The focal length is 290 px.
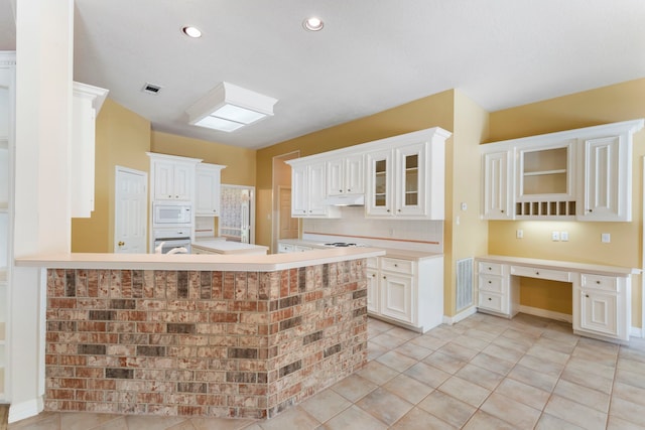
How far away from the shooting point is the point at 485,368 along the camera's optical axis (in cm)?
260

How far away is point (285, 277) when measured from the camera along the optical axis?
196cm

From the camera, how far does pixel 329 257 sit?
83.5 inches

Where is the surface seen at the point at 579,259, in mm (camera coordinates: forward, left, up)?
(3607, -3152, -543)

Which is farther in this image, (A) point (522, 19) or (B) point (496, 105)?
(B) point (496, 105)

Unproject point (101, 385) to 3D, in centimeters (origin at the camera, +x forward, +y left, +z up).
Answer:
(187, 141, -108)

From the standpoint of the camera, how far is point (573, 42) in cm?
263

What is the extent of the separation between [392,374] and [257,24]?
10.2ft

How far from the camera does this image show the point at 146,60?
118 inches

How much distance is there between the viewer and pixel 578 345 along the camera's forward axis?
306 centimetres

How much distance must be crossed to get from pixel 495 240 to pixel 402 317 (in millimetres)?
1995

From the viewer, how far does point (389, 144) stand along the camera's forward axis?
3805 mm

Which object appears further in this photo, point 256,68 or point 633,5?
point 256,68

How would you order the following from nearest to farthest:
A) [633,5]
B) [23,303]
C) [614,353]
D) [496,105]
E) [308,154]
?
[23,303] → [633,5] → [614,353] → [496,105] → [308,154]

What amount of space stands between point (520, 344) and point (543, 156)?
2295 mm

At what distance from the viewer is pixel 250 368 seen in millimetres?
1889

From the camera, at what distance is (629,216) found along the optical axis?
3102 millimetres

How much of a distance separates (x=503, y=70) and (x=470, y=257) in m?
2.25

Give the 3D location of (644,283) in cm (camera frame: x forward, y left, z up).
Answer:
(321, -351, -75)

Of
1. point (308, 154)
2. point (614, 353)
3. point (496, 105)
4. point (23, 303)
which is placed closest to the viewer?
point (23, 303)

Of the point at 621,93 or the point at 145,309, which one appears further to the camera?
the point at 621,93

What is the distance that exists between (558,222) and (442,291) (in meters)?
1.69

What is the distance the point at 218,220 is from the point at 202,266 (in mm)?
4867
